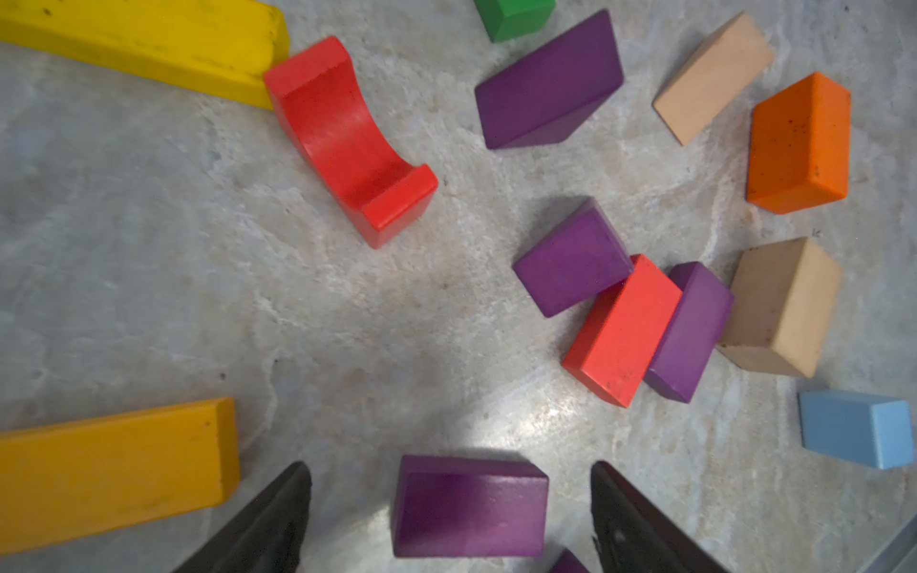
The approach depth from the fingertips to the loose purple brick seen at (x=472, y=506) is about 10mm.
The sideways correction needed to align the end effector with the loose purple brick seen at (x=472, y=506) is 7mm to the right.
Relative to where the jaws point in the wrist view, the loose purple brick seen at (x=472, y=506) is 32mm down.
